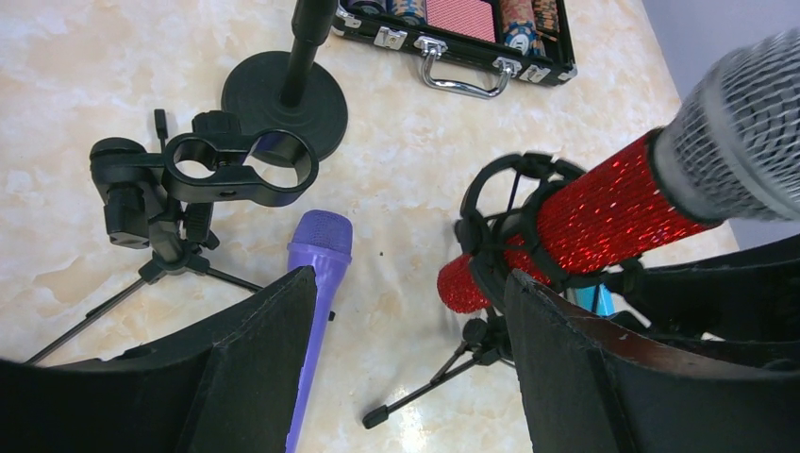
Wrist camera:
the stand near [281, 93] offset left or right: 0.107m to the left.
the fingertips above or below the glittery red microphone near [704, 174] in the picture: Below.
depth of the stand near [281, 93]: 0.346m.
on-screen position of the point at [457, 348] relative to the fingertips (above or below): Below.
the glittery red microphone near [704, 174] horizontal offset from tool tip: 0.083m to the right.
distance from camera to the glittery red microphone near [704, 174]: 0.112m.
